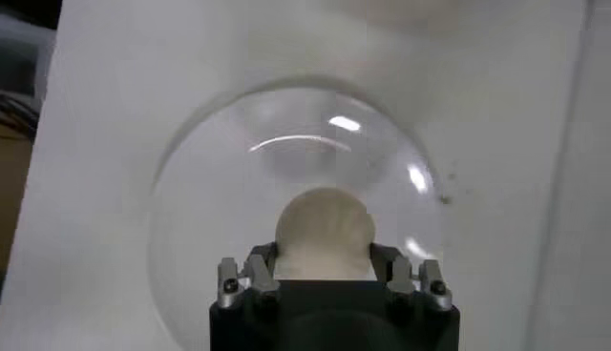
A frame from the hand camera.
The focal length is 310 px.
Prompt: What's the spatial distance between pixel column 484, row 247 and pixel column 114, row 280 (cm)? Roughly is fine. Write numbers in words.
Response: forty-three centimetres

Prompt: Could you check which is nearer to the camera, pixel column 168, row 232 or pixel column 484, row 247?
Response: pixel column 168, row 232

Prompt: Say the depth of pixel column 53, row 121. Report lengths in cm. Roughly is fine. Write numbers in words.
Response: thirty-one centimetres

